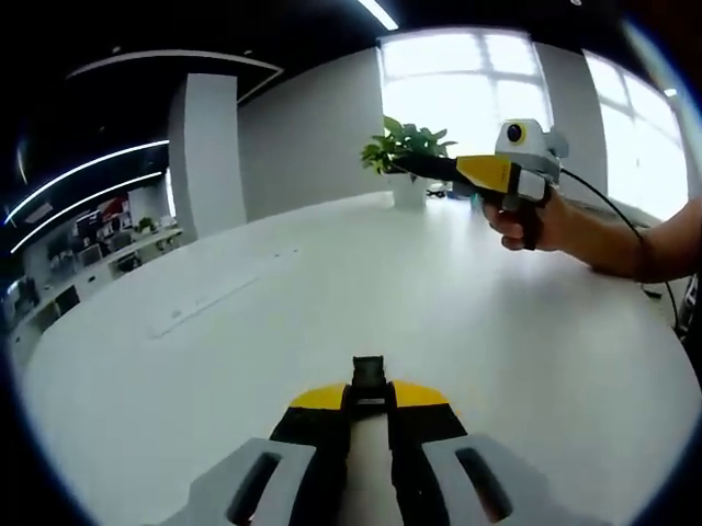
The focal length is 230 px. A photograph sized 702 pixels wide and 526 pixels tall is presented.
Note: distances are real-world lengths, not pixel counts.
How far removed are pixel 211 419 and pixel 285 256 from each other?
312mm

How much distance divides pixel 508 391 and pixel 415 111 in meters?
2.575

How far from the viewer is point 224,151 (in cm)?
197.7

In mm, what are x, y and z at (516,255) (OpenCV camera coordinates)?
(244, -34, 312)

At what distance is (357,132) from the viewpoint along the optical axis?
7.052 ft

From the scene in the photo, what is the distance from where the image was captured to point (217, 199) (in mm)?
2086

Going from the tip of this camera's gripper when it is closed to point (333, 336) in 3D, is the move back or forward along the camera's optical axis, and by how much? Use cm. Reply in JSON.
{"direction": "forward", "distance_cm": 5.8}

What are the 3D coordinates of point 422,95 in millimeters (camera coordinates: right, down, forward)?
(621, -1863, 1797)

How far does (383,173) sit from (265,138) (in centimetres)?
270.7

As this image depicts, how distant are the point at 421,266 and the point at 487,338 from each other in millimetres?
153

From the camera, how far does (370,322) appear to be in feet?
0.645

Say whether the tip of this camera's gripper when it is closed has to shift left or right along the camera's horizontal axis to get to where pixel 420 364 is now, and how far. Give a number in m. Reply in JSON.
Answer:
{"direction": "right", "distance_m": 0.042}

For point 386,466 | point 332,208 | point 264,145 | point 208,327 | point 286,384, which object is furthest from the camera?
point 264,145

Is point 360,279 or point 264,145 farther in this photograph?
point 264,145

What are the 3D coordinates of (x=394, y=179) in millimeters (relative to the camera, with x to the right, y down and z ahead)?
(120, -367, 814)

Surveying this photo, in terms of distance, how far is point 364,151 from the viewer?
85.9 centimetres

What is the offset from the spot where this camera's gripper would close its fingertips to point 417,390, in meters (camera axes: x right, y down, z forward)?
(0.026, -0.002, -0.034)

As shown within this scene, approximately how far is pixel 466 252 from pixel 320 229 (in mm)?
361

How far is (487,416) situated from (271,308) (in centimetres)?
21.5

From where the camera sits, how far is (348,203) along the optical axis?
42.93 inches

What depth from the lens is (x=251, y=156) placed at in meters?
2.832

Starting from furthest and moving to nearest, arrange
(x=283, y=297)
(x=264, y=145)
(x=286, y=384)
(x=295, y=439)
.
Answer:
(x=264, y=145), (x=283, y=297), (x=286, y=384), (x=295, y=439)

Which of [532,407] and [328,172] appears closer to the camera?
[532,407]

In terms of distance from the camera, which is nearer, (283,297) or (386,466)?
(386,466)

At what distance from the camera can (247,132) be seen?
2.696 meters

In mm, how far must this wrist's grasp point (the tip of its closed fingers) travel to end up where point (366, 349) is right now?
43

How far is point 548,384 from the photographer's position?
0.343 feet
